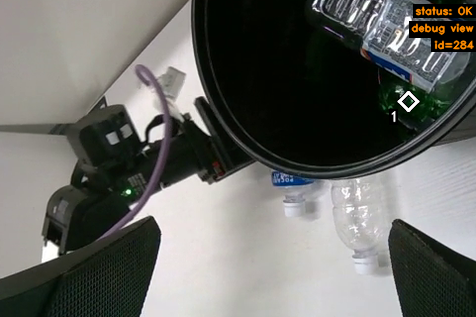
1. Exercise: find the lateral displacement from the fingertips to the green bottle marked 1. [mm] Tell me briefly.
Looks like 132 mm right.
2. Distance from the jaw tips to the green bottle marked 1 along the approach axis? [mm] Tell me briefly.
Close to 246 mm.
